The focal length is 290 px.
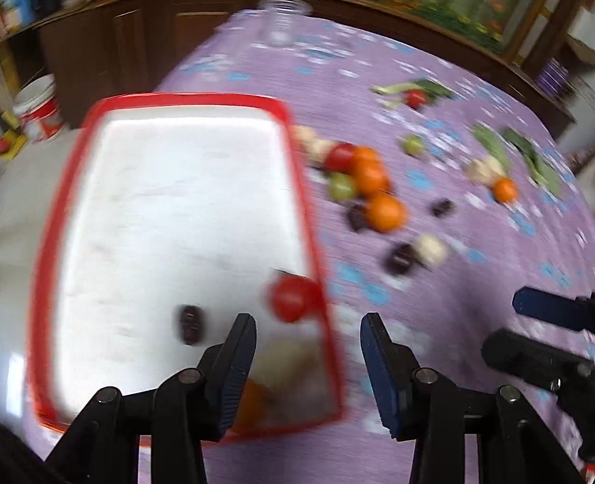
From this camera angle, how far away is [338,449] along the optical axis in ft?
0.52

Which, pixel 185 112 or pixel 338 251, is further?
pixel 185 112

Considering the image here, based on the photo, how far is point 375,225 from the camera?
0.25 metres

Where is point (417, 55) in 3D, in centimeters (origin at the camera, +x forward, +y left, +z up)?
(55.1, -28.5, 45.2)

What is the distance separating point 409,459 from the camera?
15.8cm

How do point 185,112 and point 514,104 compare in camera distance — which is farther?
point 514,104

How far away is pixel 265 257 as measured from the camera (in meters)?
0.22

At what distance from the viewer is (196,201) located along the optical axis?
0.760 ft

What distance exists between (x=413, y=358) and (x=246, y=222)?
0.18 m

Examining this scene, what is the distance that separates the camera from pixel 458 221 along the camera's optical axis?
287mm

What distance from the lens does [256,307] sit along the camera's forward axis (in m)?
0.20

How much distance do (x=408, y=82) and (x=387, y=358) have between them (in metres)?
0.53

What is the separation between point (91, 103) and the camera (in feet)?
3.77

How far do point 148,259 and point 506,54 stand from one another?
1.79m

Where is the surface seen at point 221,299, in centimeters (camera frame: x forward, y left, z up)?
(19.7, 5.3, -4.1)

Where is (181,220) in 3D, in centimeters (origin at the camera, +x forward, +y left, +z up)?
(22.0, 9.3, 1.7)

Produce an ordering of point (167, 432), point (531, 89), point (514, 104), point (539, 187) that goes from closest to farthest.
point (167, 432), point (539, 187), point (514, 104), point (531, 89)

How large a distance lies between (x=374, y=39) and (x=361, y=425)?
28.50 inches

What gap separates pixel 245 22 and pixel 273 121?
0.37m

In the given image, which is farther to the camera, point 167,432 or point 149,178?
point 149,178

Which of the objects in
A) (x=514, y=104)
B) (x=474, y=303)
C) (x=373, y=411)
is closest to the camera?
(x=373, y=411)

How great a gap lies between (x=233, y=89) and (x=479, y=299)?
15.05 inches

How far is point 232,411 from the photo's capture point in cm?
7.5
